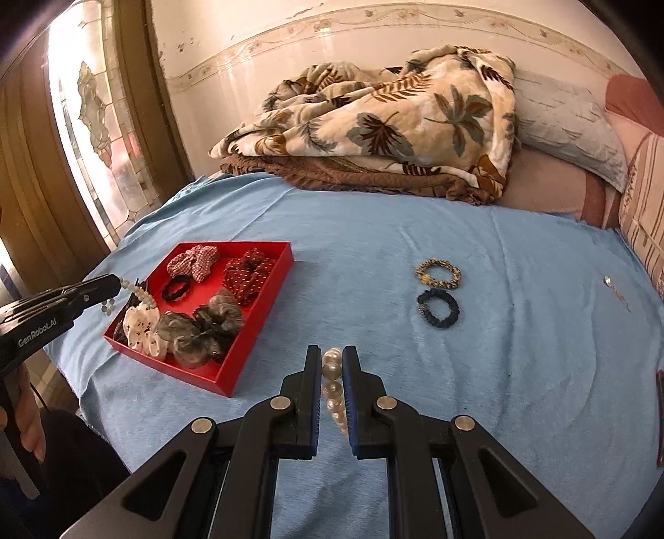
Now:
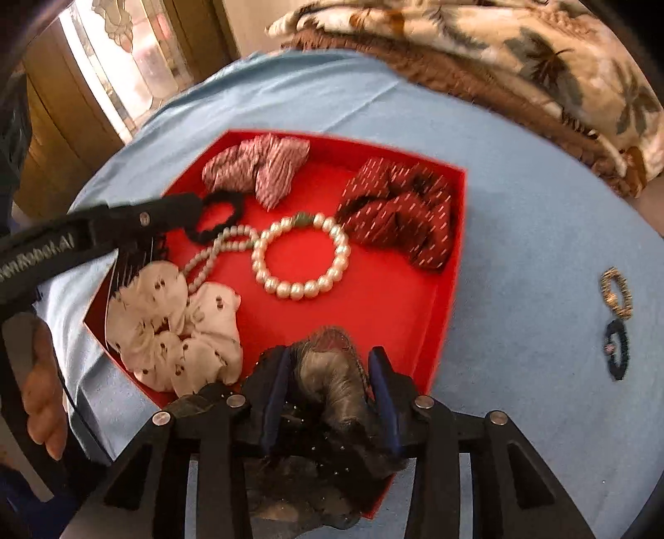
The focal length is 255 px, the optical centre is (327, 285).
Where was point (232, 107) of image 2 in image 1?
[184, 226]
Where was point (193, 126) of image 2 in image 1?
[161, 239]
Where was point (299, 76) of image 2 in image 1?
[226, 198]
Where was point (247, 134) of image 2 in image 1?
[190, 245]
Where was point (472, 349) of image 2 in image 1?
[287, 323]
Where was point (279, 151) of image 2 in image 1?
[202, 253]
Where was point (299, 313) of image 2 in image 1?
hidden
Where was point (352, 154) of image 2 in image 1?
[238, 248]
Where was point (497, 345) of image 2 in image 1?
[304, 320]
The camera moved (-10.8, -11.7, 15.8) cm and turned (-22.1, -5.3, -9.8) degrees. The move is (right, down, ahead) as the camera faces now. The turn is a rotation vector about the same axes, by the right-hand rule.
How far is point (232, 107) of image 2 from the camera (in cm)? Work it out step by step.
In image 1: (184, 226)
Lens distortion: too large to triangulate
Depth ≈ 32.1 cm
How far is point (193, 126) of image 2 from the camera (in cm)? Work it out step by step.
In image 1: (161, 239)
Lens distortion: too large to triangulate
Depth ≈ 31.2 cm
